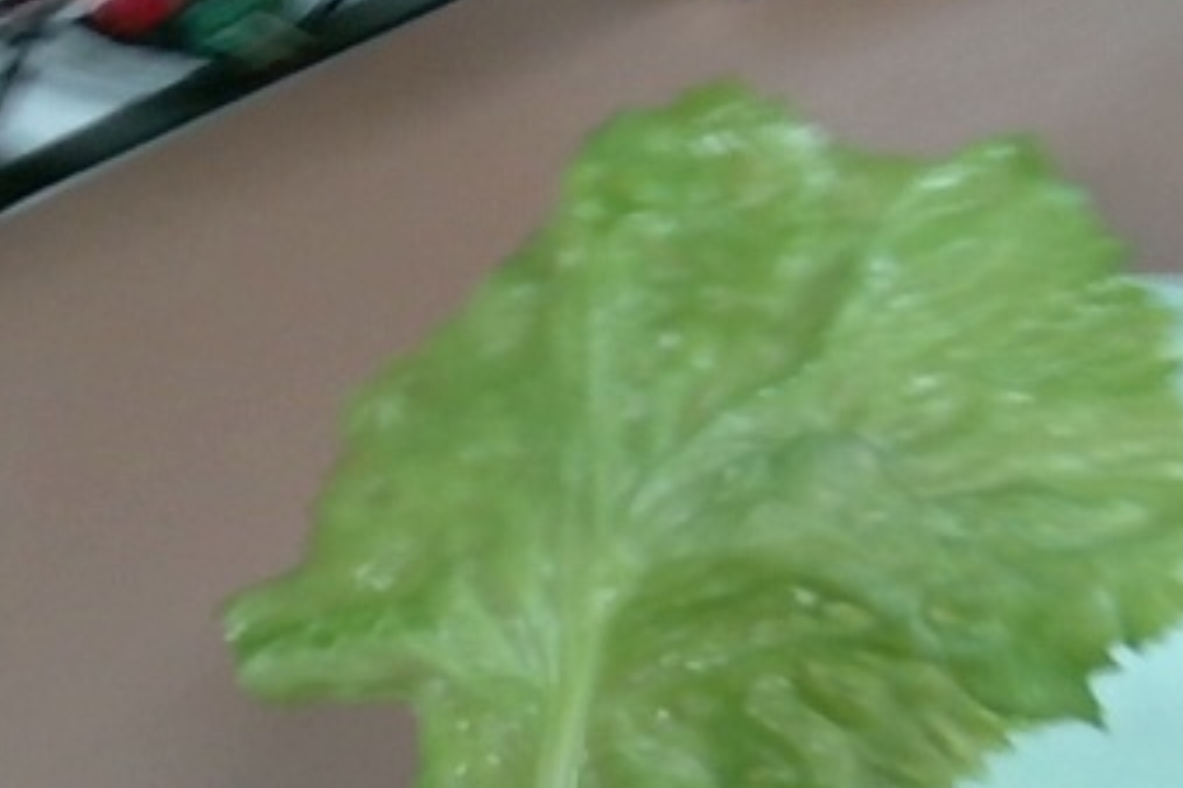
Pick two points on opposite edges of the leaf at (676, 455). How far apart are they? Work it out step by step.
Actual size ≈ 9.2 cm
Edge pixels: (504, 268), (971, 776)
Size in pixels = √((971 - 504)² + (776 - 268)²) = 690 px
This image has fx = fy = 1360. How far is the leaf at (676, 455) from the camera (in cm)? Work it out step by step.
Distance = focal length · actual size / size in pixels = 1360 · 9.2 / 690 = 18.1 cm
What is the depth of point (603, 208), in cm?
18.3
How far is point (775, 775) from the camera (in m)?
0.169
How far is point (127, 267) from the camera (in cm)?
36.9
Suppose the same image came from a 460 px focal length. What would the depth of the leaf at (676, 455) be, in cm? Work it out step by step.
Distance = focal length · actual size / size in pixels = 460 · 9.2 / 690 = 6.1 cm
